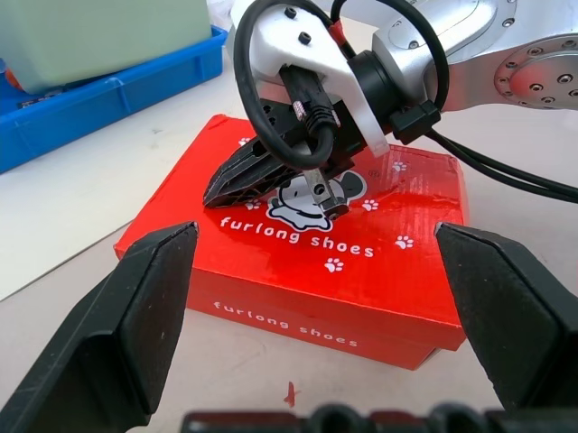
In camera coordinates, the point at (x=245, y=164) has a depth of 0.217 meters.
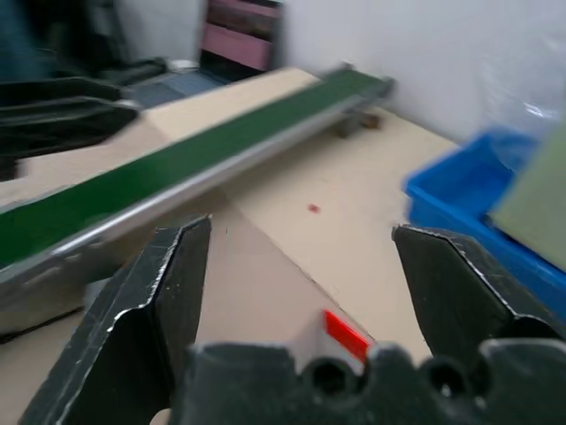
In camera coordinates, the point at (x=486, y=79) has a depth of 0.494 meters.
